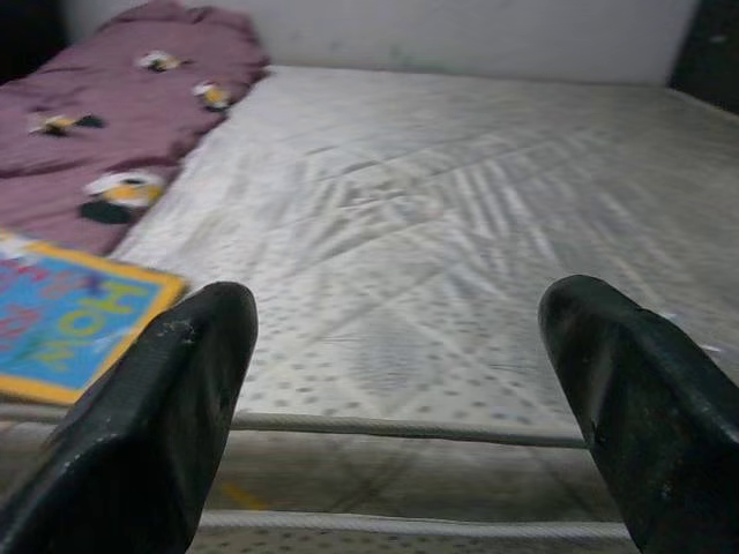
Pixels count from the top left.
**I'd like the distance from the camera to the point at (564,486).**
0.328 m

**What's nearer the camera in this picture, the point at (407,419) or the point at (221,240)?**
the point at (407,419)

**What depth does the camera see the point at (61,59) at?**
1.049 m

